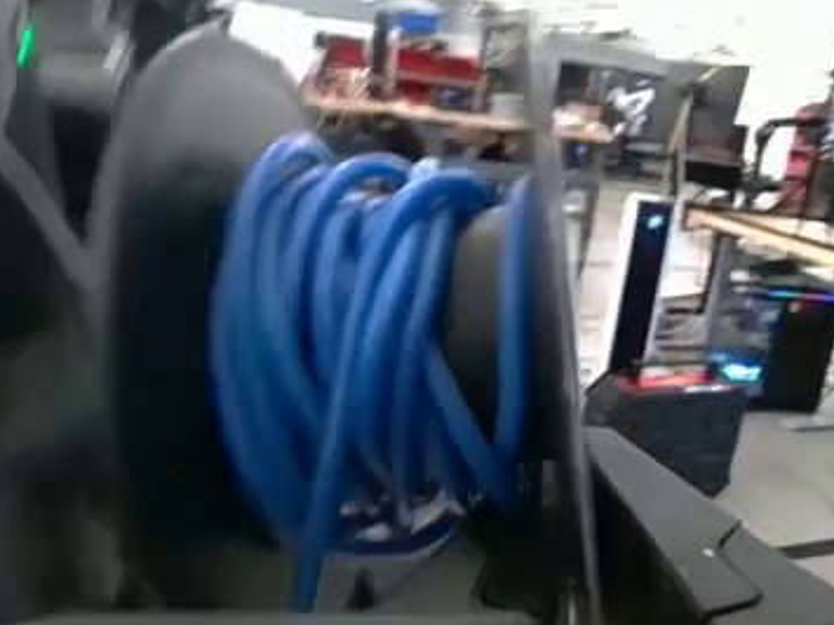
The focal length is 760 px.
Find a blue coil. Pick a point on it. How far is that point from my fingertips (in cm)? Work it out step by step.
Where the fingertips would meet: at (576, 462), depth ≈ 10.9 cm
Blue coil: at (367, 459), depth ≈ 9.2 cm
Forward = object depth - fingertip depth = 9.2 - 10.9 = -1.7 cm
Right of the fingertips ≈ -2.7 cm
Down from the fingertips ≈ -0.3 cm
Distance = √(forward² + right² + down²) = √((-1.7)² + (-2.7)² + (-0.3)²) = 3.2 cm
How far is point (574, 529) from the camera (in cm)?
7.9
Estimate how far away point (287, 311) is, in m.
0.094
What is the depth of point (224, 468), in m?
0.097
